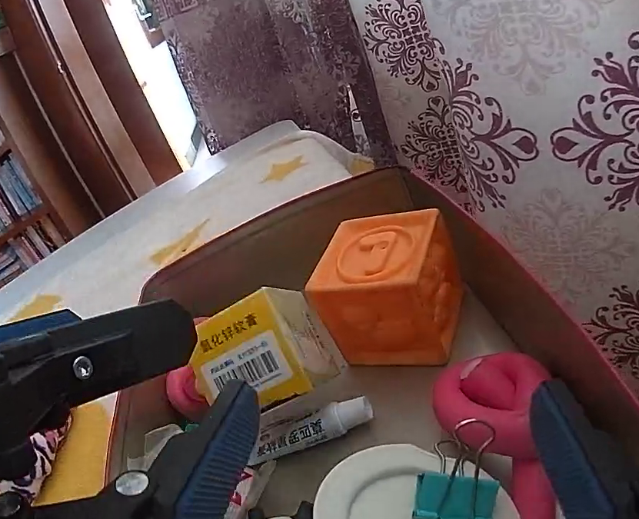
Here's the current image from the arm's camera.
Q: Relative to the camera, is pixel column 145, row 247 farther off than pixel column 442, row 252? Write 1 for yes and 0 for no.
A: 1
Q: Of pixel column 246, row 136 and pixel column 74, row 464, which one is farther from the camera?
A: Pixel column 246, row 136.
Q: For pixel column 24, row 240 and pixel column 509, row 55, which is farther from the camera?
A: Pixel column 24, row 240.
